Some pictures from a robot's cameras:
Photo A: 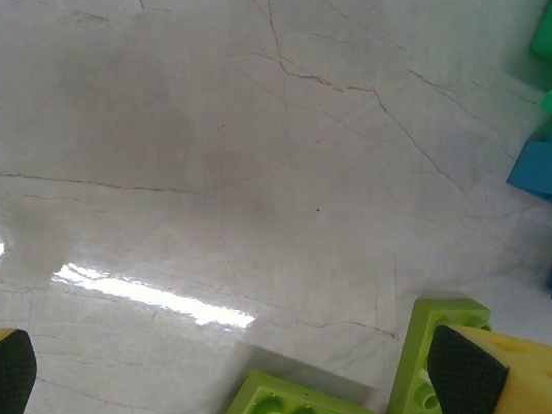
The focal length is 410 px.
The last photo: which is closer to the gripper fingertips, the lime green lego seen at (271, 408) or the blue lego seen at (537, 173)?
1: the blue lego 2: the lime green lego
2
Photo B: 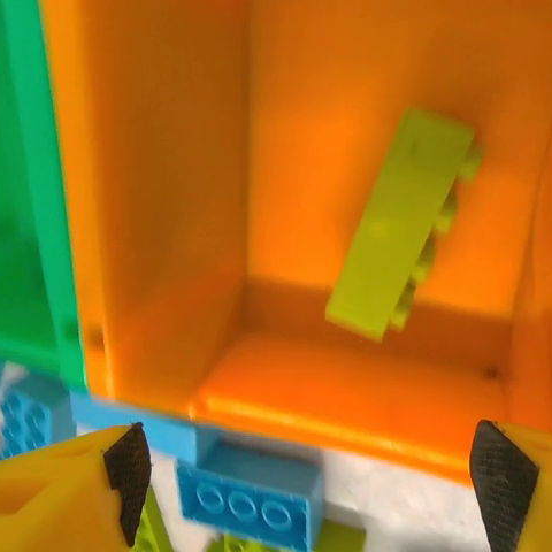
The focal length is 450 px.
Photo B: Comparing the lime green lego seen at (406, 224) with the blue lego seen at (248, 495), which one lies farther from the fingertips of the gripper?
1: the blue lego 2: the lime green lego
1
